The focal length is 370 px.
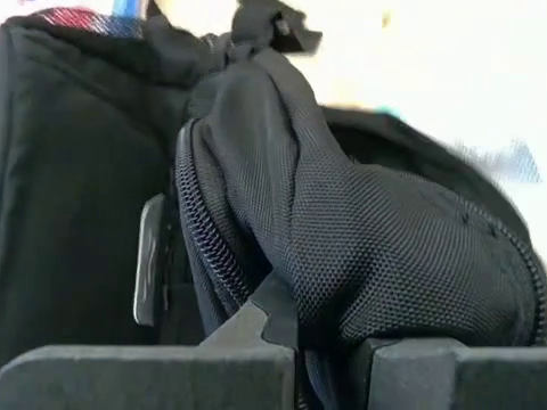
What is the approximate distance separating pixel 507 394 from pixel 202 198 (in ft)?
0.310

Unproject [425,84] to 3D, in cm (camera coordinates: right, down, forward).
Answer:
(15.8, -12.5, 38.3)

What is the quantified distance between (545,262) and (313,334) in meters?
0.383

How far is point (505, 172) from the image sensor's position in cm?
36.9

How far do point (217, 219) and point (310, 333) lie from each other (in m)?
0.049

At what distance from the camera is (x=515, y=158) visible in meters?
0.369

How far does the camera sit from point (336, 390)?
7.7 centimetres

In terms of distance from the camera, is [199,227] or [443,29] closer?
[199,227]

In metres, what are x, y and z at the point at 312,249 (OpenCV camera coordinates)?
(0.009, 0.010, 0.084)

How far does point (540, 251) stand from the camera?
0.360m

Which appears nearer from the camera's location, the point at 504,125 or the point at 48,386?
the point at 48,386

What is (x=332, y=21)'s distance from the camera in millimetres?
396

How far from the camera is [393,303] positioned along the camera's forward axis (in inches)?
2.84

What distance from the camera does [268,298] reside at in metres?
0.075

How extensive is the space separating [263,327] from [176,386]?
0.096 ft

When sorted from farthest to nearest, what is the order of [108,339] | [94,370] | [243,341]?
[108,339] → [243,341] → [94,370]

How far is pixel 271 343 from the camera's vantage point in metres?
0.058
